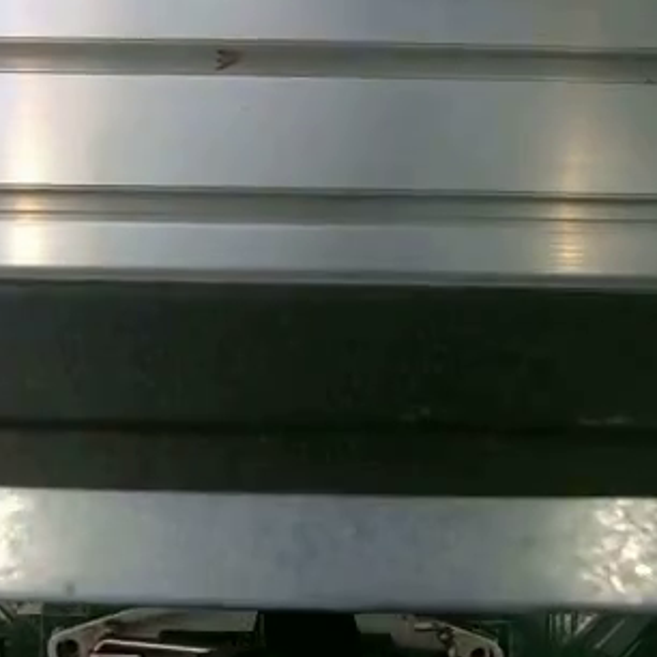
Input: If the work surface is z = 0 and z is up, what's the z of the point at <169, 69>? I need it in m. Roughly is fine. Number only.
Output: 0.00
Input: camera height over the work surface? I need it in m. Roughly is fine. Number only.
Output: 0.22
